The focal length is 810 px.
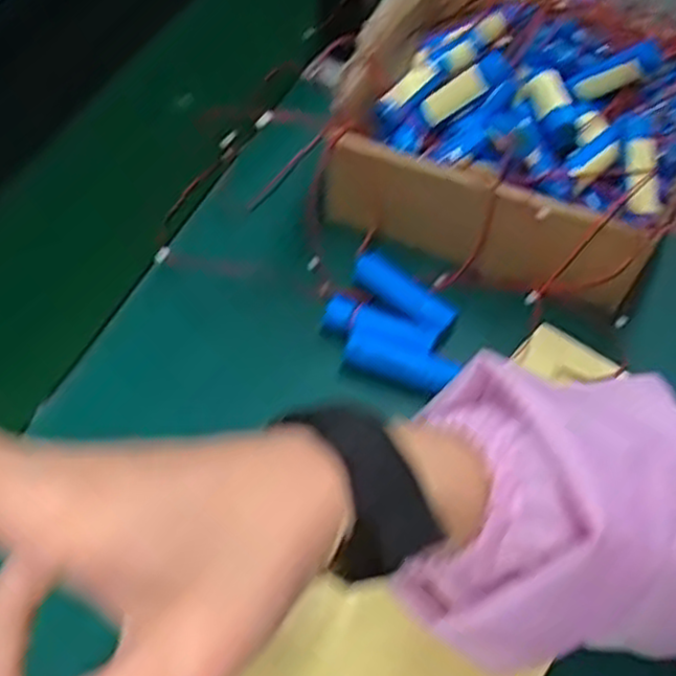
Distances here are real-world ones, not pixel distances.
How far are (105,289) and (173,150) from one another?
0.454ft

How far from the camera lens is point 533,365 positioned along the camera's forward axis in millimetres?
457

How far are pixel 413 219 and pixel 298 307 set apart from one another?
0.088 m

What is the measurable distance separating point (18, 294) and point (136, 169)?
0.163 meters

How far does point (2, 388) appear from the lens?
72.9cm

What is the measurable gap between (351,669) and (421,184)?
26.6 cm

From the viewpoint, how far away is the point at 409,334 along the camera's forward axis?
46.2cm

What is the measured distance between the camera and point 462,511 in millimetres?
269

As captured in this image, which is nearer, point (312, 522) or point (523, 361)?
point (312, 522)

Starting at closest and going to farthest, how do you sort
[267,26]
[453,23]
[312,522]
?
[312,522] < [453,23] < [267,26]

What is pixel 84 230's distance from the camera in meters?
0.692

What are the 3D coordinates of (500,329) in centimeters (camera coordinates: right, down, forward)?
(10.1, -0.5, 49.9)

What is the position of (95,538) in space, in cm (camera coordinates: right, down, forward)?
(-5.8, 4.8, 19.8)

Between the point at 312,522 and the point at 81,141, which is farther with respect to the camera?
the point at 81,141

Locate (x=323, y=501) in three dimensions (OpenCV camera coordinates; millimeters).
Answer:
(-4, 47, 232)

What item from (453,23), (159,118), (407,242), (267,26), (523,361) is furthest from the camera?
(267,26)

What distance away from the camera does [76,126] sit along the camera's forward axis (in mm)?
672

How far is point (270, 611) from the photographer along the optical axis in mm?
215

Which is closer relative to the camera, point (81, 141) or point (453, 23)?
point (453, 23)

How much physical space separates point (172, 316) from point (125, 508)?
294 mm

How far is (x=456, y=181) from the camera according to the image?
18.04 inches

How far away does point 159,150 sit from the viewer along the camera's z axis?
64.6 centimetres
